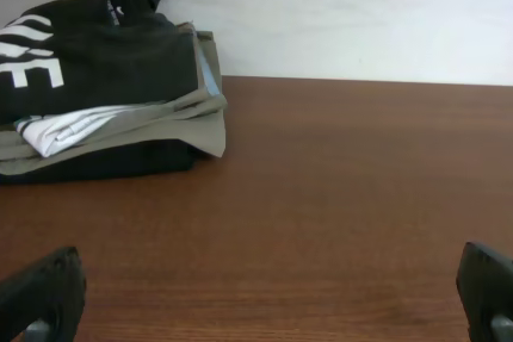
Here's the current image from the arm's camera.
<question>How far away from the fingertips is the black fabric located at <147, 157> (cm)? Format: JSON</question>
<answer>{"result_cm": 31.1}</answer>
